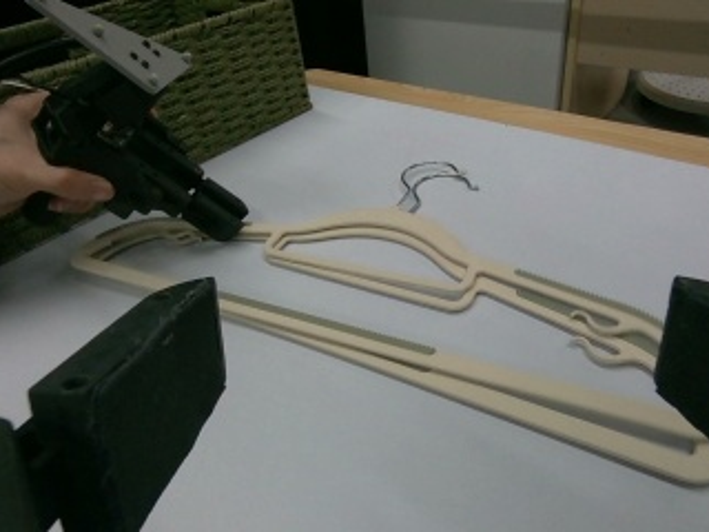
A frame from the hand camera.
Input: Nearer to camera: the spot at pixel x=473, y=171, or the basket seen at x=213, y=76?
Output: The spot at pixel x=473, y=171
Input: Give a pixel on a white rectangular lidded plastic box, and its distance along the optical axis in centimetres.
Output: Not in frame
